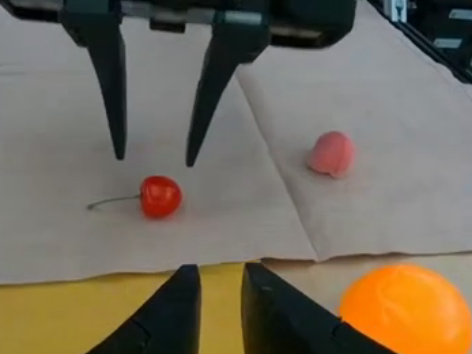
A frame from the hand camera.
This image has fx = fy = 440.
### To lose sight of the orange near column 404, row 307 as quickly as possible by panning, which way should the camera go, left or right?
left

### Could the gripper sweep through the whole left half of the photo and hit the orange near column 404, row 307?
no

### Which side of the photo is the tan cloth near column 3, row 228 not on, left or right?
right

